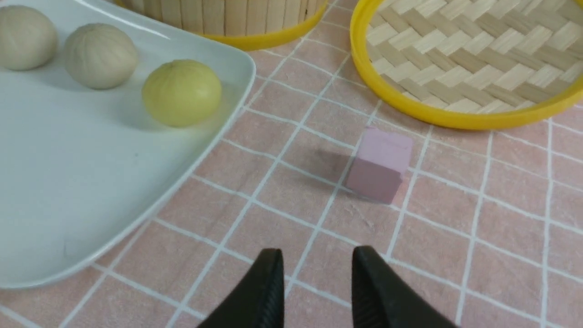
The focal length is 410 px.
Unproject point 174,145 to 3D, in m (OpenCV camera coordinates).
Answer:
(-0.089, -0.019, 0.293)

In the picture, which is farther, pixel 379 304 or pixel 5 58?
pixel 5 58

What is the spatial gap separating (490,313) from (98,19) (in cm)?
38.4

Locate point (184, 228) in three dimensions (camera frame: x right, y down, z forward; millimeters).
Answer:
(-72, 35, 257)

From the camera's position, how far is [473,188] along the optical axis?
30.6 centimetres

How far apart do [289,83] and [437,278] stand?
201 millimetres

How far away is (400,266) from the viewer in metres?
0.26

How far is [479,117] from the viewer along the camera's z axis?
0.33 metres

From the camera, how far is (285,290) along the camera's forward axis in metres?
0.24

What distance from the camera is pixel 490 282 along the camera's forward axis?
257 millimetres

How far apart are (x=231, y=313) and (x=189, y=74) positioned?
0.759 ft

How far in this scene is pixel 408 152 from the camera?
275 millimetres

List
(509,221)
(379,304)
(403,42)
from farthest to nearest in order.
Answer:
(403,42) > (509,221) > (379,304)

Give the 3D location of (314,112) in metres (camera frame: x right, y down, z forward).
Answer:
(0.011, -0.049, 0.339)

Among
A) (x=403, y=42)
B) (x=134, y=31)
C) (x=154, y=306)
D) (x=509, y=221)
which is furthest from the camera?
(x=403, y=42)

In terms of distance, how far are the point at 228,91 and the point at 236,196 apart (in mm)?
95

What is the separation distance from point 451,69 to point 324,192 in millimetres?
183

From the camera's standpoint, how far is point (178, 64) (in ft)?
0.94

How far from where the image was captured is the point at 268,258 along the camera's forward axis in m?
0.11

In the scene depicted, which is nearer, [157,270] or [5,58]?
[157,270]

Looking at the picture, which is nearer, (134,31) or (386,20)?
(134,31)

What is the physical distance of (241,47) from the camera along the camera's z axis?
378 millimetres

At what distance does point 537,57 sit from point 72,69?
37.7 cm
